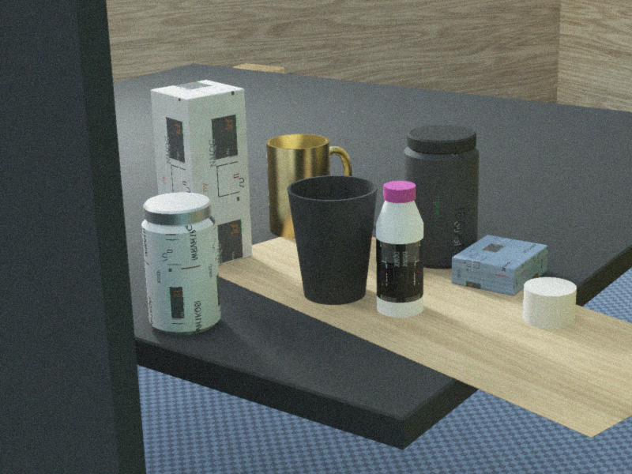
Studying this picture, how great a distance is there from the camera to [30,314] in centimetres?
62.9

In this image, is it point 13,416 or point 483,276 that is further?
point 483,276

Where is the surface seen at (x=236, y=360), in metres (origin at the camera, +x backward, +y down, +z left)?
(-1.011, 0.110, 0.071)

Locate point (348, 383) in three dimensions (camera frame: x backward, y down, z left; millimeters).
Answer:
(-962, 124, -28)

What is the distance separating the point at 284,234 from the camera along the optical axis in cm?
132.5

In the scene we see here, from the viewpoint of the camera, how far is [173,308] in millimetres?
1052

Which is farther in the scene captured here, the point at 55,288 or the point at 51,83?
the point at 55,288

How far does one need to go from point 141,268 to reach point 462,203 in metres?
0.355

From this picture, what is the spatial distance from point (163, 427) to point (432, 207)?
4.830 feet

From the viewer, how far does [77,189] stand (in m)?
0.576

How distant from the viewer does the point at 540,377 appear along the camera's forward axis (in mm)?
962

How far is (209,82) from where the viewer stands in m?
1.245

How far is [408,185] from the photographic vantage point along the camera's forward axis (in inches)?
42.23

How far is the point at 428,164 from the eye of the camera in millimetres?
1174

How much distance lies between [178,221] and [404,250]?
21.3 cm

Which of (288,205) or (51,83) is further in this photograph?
(288,205)

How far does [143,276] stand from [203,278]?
0.612 feet
